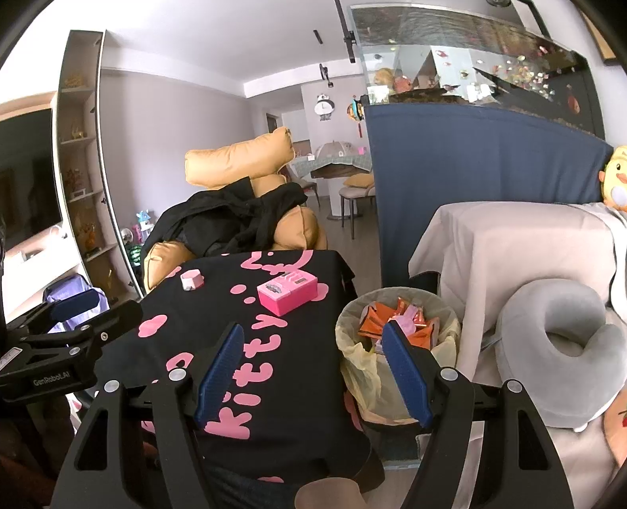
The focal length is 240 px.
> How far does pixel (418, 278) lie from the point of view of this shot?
Pixel (418, 278) sits about 652 millimetres away.
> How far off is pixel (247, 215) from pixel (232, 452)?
It comes to 910 millimetres.
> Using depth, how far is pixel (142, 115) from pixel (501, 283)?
About 3209 millimetres.
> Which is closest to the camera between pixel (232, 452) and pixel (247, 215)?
Pixel (232, 452) is nearer.
